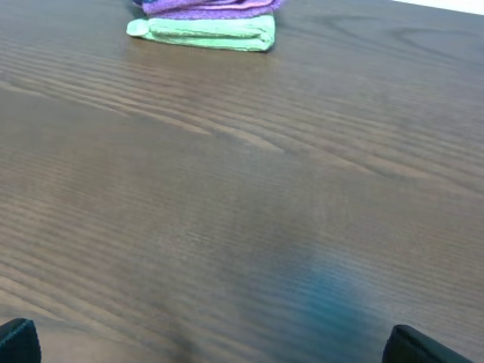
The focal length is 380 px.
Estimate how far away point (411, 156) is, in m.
0.308
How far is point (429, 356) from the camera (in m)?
0.077
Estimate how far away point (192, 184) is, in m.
0.281
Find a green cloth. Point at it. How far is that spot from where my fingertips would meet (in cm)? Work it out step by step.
Where the fingertips would meet: pixel (205, 341), depth: about 9.5 cm
Green cloth: pixel (231, 34), depth: about 39.2 cm
Ahead = object depth - fingertip depth = 39.2 - 9.5 = 29.7 cm
Right of the fingertips: about 2.4 cm
Down from the fingertips: about -21.7 cm
Total distance = sqrt(ahead^2 + right^2 + down^2) = sqrt(29.7^2 + 2.4^2 + (-21.7)^2) = 36.9 cm
